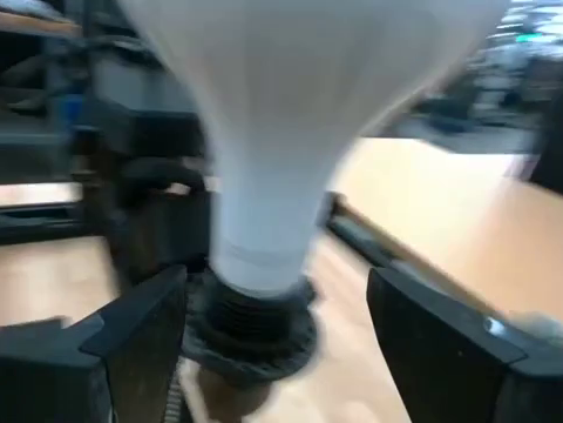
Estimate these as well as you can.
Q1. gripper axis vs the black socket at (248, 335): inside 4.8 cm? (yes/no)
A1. yes

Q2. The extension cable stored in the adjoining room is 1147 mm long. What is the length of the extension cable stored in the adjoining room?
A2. 1147 mm

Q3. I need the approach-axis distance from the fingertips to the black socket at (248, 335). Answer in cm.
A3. Approx. 0.8 cm.

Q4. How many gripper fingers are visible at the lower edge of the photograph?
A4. Two gripper fingers

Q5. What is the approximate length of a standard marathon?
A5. A standard marathon is approximately 42.2 kilometres long.

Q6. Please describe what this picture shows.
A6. A white, bulb-shaped object with a narrow neck rests in a round black base between dark gripper fingers, with light wood-coloured surfaces and a blurred indoor space behind it.

